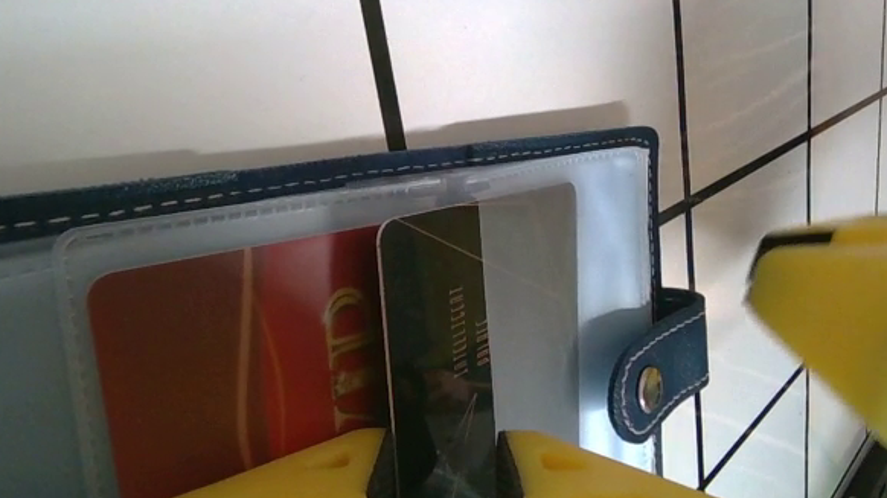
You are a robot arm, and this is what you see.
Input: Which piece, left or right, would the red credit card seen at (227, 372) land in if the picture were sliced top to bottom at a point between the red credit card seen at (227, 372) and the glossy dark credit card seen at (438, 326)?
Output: left
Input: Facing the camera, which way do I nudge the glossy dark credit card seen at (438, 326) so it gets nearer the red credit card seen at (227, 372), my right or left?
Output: right
